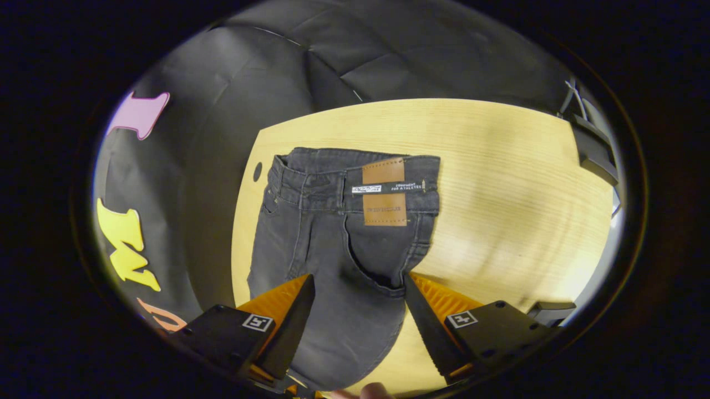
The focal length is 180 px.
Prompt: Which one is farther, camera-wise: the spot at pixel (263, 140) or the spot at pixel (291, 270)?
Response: spot at pixel (263, 140)

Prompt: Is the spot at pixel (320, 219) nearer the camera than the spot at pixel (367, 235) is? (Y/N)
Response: N

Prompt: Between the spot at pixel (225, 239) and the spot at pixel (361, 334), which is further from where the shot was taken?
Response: spot at pixel (225, 239)

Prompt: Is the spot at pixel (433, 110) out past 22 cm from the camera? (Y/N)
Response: N

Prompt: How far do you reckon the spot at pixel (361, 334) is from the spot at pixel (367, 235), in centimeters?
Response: 13.6

